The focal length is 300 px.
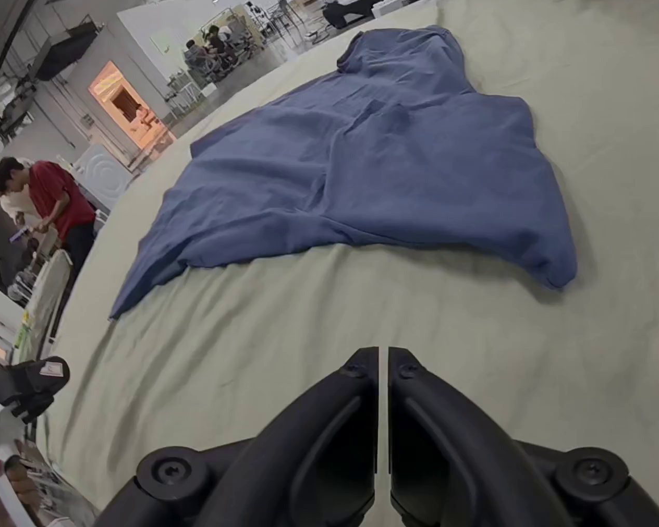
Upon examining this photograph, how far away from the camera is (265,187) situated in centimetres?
33.8

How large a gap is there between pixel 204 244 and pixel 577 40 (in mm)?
541

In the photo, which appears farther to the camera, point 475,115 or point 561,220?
point 475,115

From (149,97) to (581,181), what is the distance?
8.049 metres

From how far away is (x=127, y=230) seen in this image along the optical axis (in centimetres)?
69.3

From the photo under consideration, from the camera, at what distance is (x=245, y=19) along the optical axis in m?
5.027

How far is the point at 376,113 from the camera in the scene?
0.282 meters

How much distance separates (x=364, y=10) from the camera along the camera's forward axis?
2.716 meters

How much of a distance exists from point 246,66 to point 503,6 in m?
5.918

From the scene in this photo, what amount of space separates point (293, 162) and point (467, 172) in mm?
205

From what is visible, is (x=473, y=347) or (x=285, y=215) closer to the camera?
(x=473, y=347)

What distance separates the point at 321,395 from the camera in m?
0.082

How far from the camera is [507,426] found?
4.39 inches

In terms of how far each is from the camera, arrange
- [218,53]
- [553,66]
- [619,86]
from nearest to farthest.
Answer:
[619,86] → [553,66] → [218,53]

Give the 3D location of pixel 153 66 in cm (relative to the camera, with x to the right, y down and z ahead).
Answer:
(-427.7, -420.5, 506.1)

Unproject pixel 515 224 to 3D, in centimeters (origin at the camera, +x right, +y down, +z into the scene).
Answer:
(10.0, -2.0, 13.8)

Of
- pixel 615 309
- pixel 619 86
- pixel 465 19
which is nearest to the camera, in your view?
pixel 615 309

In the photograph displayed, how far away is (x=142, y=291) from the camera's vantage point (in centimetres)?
39.2

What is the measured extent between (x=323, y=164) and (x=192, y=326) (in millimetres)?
215

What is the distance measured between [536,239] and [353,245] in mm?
133

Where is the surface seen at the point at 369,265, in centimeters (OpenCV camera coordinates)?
(2.9, 0.1, 21.0)

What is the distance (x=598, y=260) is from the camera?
0.393 feet

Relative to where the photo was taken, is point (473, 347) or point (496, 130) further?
point (496, 130)
